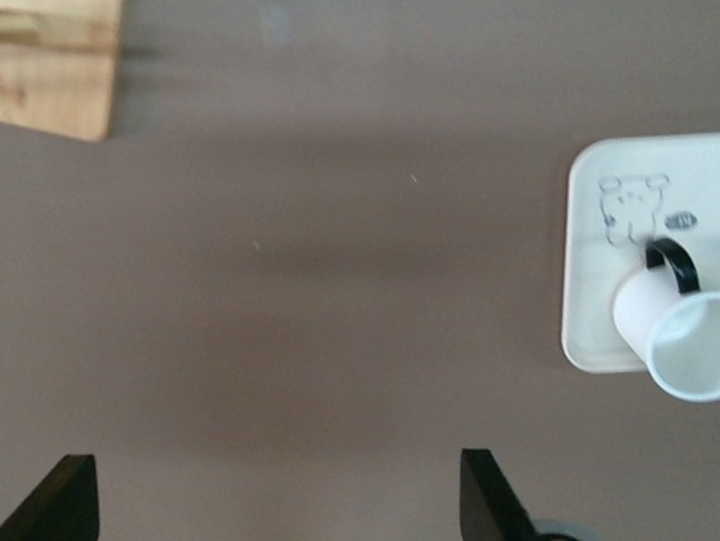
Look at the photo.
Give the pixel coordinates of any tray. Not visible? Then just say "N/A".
(590, 258)
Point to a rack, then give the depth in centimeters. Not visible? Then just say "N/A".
N/A
